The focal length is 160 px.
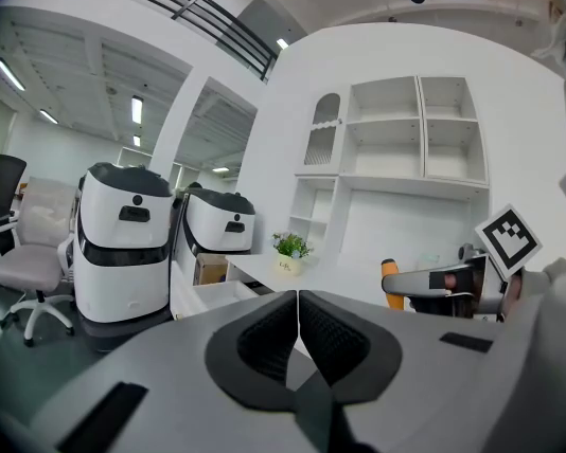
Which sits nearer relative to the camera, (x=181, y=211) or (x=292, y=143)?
(x=181, y=211)

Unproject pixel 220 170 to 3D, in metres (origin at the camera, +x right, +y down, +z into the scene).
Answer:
(-2.241, -1.956, 5.364)

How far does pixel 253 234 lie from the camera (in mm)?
1531

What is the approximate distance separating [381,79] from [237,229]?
1.361 m

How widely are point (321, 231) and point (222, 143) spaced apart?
382.9 centimetres

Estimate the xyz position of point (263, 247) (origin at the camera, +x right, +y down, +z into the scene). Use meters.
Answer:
(-0.175, 0.185, 1.424)

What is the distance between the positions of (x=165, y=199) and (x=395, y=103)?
5.115 feet

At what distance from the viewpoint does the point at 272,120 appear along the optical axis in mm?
1561

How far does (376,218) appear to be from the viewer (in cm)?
83.2

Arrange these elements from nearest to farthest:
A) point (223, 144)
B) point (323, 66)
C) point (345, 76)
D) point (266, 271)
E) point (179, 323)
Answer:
point (179, 323) < point (266, 271) < point (345, 76) < point (323, 66) < point (223, 144)

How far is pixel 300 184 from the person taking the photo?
96.3 cm

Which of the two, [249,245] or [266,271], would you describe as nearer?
[266,271]

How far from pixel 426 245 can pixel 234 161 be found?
500.1cm

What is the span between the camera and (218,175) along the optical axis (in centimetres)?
556.5

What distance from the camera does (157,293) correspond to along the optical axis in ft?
2.740

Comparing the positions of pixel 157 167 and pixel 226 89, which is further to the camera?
pixel 226 89

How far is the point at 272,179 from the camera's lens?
56.34 inches

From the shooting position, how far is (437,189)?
53.3cm

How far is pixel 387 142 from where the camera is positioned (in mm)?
770

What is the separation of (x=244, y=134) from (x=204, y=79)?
1.809 metres

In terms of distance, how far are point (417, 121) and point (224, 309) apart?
965 mm

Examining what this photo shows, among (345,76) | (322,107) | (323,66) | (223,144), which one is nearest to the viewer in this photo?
(322,107)

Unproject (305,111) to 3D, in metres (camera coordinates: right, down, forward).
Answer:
(0.194, -1.059, 1.247)
